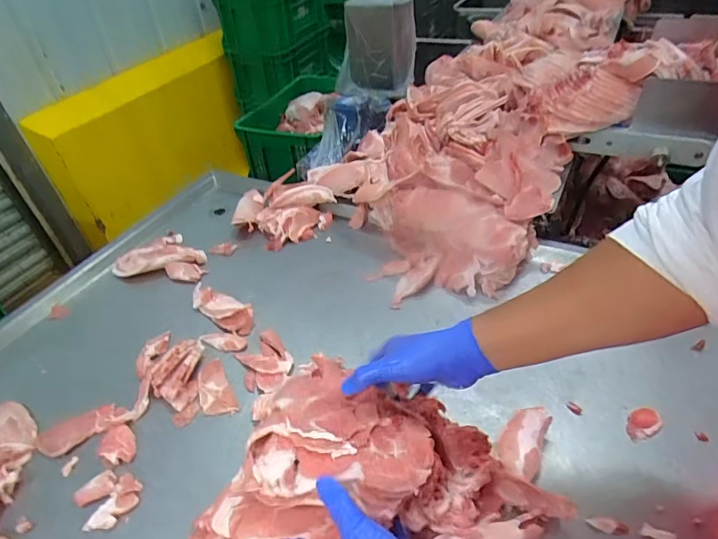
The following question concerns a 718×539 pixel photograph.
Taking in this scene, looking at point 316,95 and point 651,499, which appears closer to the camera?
point 651,499

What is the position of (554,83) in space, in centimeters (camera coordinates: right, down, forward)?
(38.8, -37.1, 92.4)

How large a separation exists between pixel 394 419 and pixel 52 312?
0.702 metres

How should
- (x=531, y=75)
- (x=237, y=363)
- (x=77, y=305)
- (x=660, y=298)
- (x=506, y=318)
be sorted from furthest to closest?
(x=531, y=75)
(x=77, y=305)
(x=237, y=363)
(x=506, y=318)
(x=660, y=298)

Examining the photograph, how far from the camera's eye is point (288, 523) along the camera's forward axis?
45.6 cm

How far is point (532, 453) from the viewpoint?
57.9 centimetres

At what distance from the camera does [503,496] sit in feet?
1.753

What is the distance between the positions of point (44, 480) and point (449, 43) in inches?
88.31

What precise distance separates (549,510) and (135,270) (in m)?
0.795

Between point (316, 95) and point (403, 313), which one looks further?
point (316, 95)

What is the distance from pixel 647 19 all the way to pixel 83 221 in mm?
2621

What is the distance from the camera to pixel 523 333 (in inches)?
17.66

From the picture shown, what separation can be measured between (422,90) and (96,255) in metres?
0.840

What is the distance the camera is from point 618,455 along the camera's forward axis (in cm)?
57.9

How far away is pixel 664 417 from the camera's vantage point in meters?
0.604

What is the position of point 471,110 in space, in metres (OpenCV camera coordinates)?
(0.239, -0.338, 0.984)

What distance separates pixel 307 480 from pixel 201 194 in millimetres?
842

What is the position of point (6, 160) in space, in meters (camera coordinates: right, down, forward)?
(-1.372, -0.423, 1.723)

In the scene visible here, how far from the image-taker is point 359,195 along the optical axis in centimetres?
94.1

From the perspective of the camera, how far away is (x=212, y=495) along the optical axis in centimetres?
58.0

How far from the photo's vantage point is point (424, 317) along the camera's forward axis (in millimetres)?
790

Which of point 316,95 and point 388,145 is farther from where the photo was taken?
point 316,95

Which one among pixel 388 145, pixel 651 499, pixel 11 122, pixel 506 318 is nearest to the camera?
pixel 506 318
